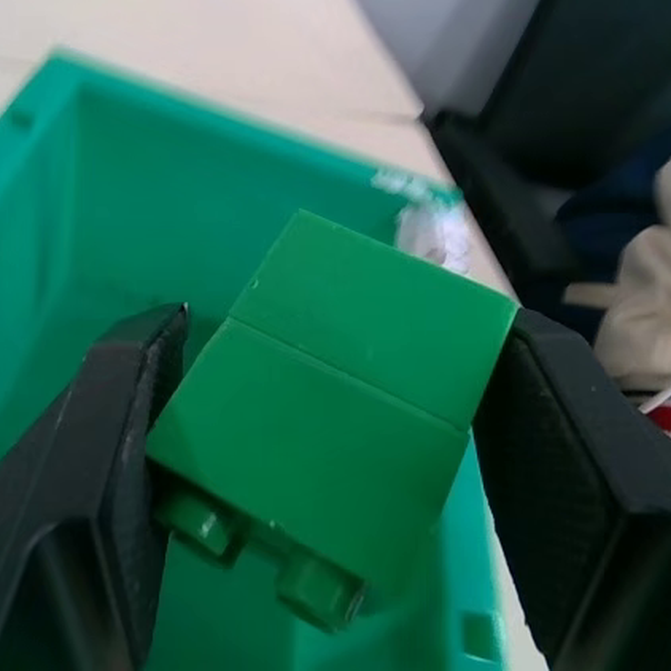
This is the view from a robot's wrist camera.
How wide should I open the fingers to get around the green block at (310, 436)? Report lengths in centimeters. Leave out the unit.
3.4

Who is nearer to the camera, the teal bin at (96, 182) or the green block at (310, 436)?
green block

